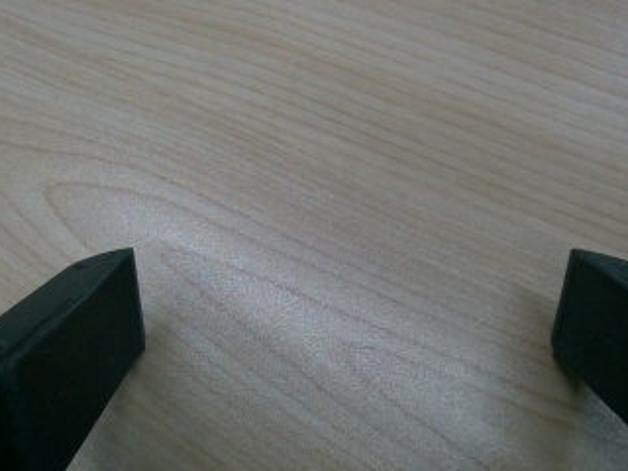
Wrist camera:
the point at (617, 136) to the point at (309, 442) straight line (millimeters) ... 119
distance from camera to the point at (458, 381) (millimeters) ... 92
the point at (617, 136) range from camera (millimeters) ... 123
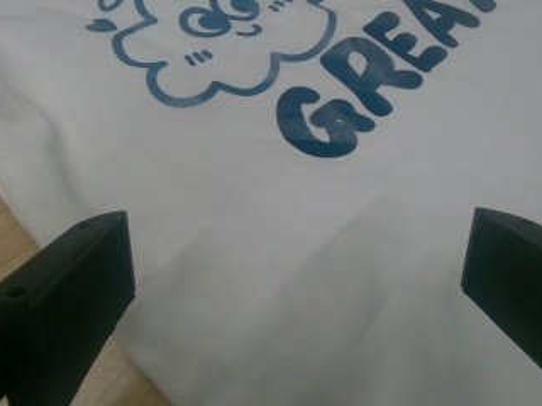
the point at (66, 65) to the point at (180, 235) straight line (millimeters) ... 93
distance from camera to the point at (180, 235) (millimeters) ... 125
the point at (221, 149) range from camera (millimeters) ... 141
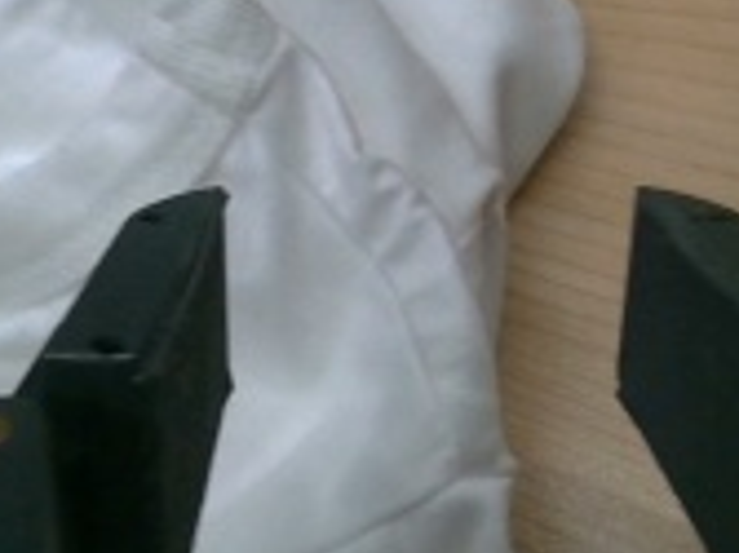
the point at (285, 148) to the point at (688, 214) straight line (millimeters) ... 62
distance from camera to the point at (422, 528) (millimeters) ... 115
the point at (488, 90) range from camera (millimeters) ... 167
